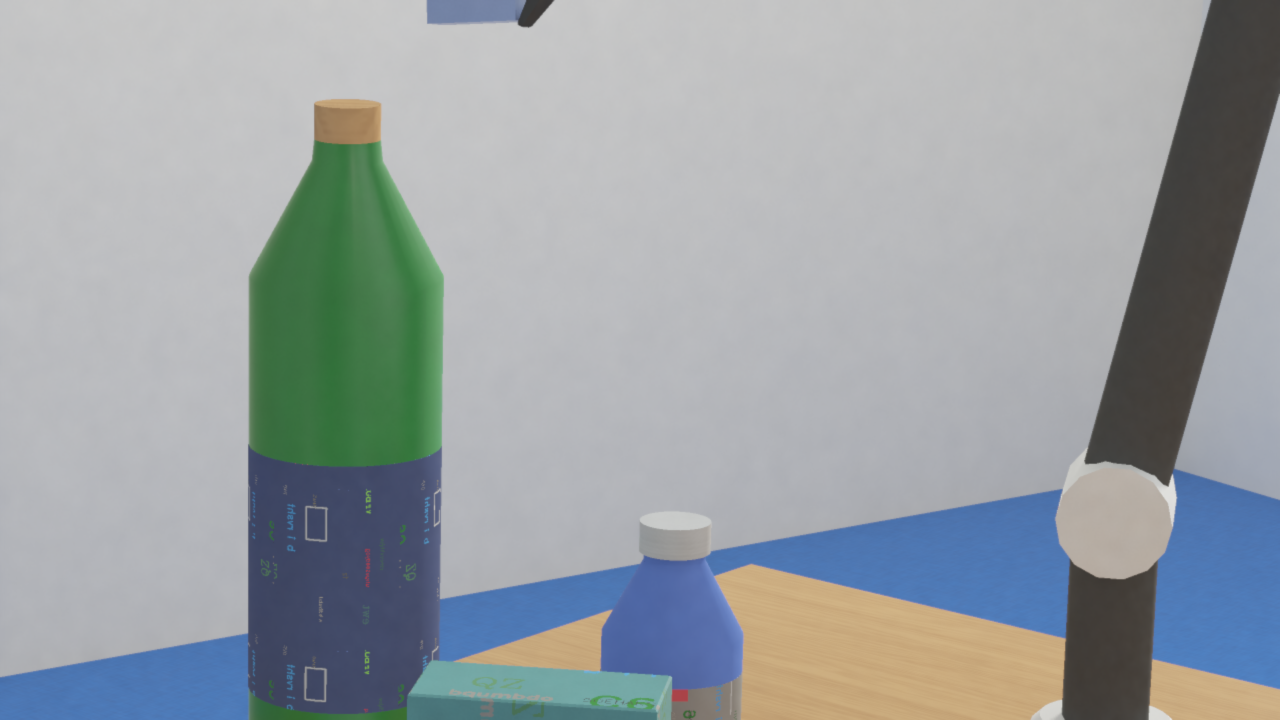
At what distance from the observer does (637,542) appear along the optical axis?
207.75 inches

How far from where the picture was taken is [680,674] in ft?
4.72

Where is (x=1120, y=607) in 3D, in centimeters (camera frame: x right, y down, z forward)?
(21.8, 11.2, 157.8)

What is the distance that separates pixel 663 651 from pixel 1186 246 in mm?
305

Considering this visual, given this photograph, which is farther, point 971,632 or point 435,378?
point 971,632

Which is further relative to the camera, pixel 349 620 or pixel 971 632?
pixel 971 632

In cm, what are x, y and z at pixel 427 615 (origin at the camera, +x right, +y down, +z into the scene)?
(-9.7, 11.6, 158.7)

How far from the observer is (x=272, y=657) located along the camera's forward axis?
1.58 m

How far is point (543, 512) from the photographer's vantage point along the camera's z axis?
16.926ft

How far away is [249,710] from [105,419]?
3.13 meters

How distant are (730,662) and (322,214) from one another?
27.6cm

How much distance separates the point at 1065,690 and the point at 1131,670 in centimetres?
3.5

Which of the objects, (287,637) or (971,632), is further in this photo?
(971,632)

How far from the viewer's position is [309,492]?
1.55 m

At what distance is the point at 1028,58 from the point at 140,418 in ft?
5.41

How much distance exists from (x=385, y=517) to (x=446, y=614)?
3460 millimetres

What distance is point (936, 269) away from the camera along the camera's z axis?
5537 mm

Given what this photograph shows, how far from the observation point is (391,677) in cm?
157.5

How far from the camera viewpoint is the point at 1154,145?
577.7 centimetres

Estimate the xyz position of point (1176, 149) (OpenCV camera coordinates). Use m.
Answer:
(0.237, -0.093, 1.541)

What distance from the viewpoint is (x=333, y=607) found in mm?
1560
